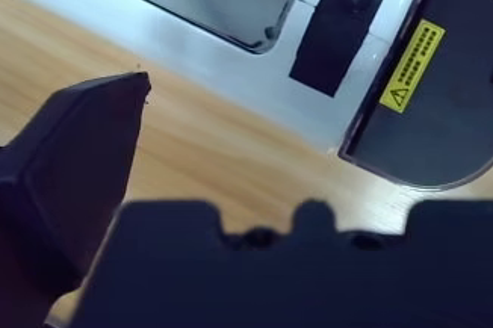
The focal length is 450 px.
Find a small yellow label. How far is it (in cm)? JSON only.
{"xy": [421, 47], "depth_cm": 21.6}
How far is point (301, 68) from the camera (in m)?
0.169
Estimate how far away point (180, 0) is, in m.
0.172
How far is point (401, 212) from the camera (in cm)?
38.7
